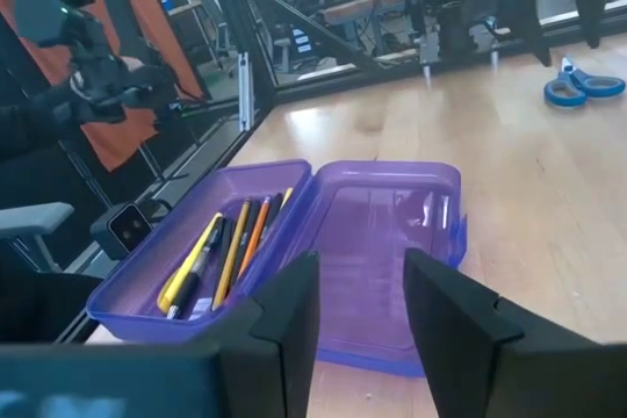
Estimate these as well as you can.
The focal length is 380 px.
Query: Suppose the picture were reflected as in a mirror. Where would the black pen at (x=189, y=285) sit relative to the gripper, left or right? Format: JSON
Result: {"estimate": "right"}
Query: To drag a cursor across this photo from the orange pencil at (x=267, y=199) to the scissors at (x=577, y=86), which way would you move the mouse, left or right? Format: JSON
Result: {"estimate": "right"}
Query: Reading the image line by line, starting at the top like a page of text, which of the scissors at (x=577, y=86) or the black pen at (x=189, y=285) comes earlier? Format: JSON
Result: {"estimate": "the scissors"}
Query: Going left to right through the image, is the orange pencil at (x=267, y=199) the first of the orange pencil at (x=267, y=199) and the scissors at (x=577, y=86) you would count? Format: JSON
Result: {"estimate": "yes"}
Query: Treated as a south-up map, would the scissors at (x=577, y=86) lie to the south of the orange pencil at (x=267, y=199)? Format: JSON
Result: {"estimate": "yes"}
